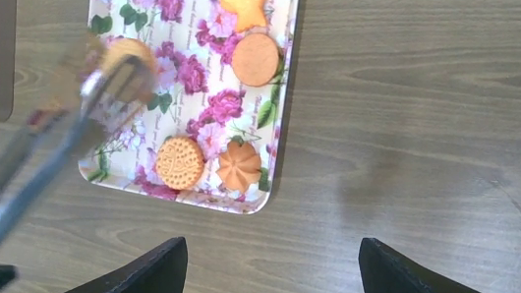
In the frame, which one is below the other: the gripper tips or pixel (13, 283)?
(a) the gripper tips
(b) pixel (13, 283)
(b) pixel (13, 283)
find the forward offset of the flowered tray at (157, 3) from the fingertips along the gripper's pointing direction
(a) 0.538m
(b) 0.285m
(b) 0.285m
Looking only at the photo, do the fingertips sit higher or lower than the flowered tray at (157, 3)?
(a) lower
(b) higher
(a) lower
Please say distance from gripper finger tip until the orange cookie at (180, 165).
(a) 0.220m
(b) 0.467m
(a) 0.220m
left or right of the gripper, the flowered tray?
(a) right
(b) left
(b) left
